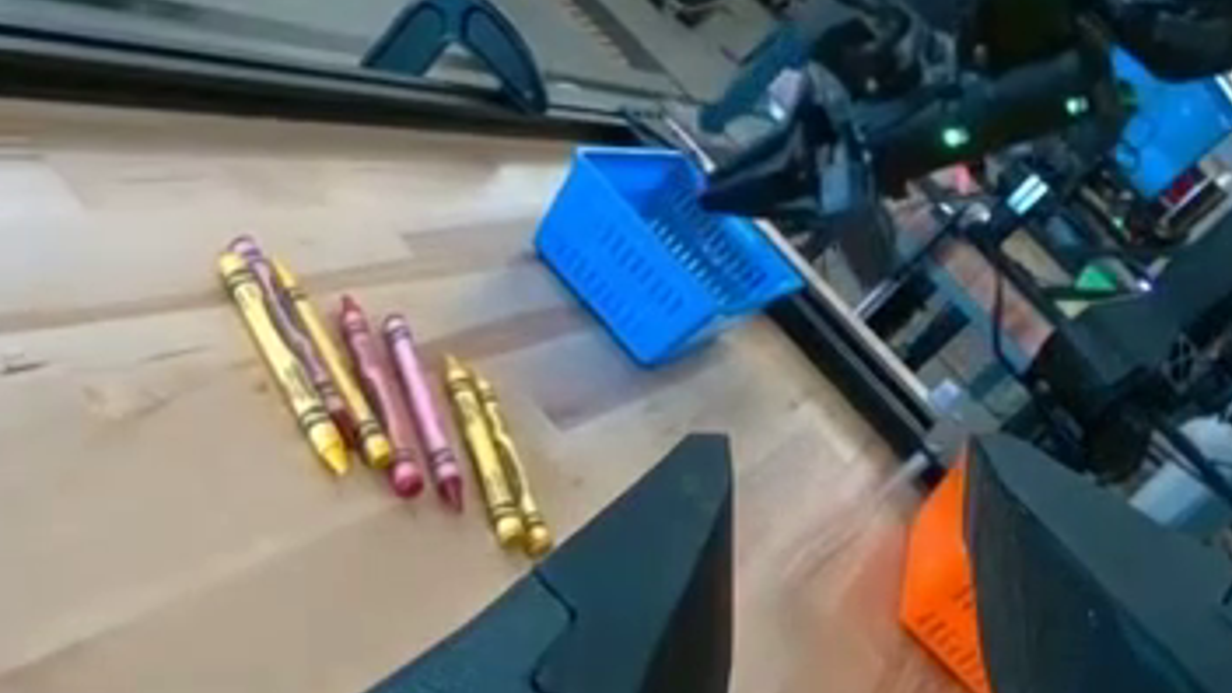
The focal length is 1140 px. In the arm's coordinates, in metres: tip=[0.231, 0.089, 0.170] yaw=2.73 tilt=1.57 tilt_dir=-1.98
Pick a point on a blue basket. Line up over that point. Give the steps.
Blue basket: pixel (670, 267)
Spot straight below the gripper: below the picture
Offset right in the picture: about 0.035 m
Offset up in the picture: about 0.424 m
Picture right, in the arm's axes = (cos(yaw), sin(yaw)) = (cos(2.73), sin(2.73)) = (-0.916, 0.400)
Picture up, in the arm's axes = (-sin(yaw), cos(yaw)) = (-0.400, -0.916)
Move = offset right * picture right + offset up * picture up = 0.035 * (-0.916, 0.400) + 0.424 * (-0.400, -0.916) = (-0.202, -0.374) m
New position = tip + move = (0.231, 0.089) + (-0.202, -0.374) = (0.029, -0.285) m
Length of the move = sqrt((-0.202)^2 + (-0.374)^2) = 0.425 m
Lined up before moving (within 0.02 m)? 0.425 >= 0.02, so no
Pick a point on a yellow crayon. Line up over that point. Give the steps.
Yellow crayon: pixel (243, 285)
Spot straight below the gripper: below the picture
Offset right in the picture: about -0.094 m
Offset up in the picture: about 0.257 m
Picture right, in the arm's axes = (cos(yaw), sin(yaw)) = (cos(2.73), sin(2.73)) = (-0.916, 0.400)
Picture up, in the arm's axes = (-sin(yaw), cos(yaw)) = (-0.400, -0.916)
Move = offset right * picture right + offset up * picture up = -0.094 * (-0.916, 0.400) + 0.257 * (-0.400, -0.916) = (-0.017, -0.273) m
New position = tip + move = (0.231, 0.089) + (-0.017, -0.273) = (0.214, -0.184) m
Length of the move = sqrt((-0.017)^2 + (-0.273)^2) = 0.274 m
Lined up before moving (within 0.02 m)? 0.274 >= 0.02, so no
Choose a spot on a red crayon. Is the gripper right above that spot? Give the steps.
Red crayon: pixel (407, 477)
Spot straight below the gripper: below the picture
Offset right in the picture: about -0.013 m
Offset up in the picture: about 0.229 m
Picture right, in the arm's axes = (cos(yaw), sin(yaw)) = (cos(2.73), sin(2.73)) = (-0.916, 0.400)
Picture up, in the arm's axes = (-sin(yaw), cos(yaw)) = (-0.400, -0.916)
Move = offset right * picture right + offset up * picture up = -0.013 * (-0.916, 0.400) + 0.229 * (-0.400, -0.916) = (-0.080, -0.215) m
New position = tip + move = (0.231, 0.089) + (-0.080, -0.215) = (0.151, -0.126) m
Length of the move = sqrt((-0.080)^2 + (-0.215)^2) = 0.229 m
Lined up (within 0.02 m)? 0.229 >= 0.02, so no
